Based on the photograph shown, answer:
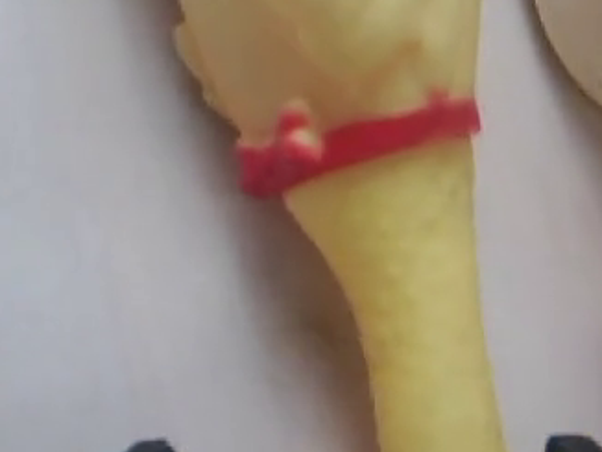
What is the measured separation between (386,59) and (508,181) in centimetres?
10.2

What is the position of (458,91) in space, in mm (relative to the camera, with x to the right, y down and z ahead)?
(30, -25, 171)

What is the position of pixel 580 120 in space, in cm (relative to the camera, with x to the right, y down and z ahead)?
(8.4, -3.2, 26.9)

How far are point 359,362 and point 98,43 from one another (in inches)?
3.73

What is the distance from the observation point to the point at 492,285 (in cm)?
24.0

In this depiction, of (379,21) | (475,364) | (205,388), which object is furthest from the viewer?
(205,388)

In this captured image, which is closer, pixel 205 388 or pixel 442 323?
pixel 442 323

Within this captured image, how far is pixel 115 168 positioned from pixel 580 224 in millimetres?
134

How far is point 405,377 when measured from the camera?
176 millimetres

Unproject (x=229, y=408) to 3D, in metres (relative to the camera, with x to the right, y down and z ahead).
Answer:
(-0.016, 0.040, 0.200)

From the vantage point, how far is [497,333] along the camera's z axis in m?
0.24

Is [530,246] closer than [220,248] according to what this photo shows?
No

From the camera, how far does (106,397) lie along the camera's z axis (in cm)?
19.0

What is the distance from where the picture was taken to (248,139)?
18.5 cm

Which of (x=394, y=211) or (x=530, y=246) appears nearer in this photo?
(x=394, y=211)

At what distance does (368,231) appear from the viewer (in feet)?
0.57

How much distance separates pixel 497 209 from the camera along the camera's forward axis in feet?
0.81

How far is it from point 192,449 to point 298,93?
0.261 ft

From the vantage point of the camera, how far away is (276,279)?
21.3 cm

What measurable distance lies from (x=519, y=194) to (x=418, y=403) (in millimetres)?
97

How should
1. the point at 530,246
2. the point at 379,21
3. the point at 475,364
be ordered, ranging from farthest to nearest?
1. the point at 530,246
2. the point at 475,364
3. the point at 379,21

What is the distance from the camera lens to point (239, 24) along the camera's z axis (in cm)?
17.3

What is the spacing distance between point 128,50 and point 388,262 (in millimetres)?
83
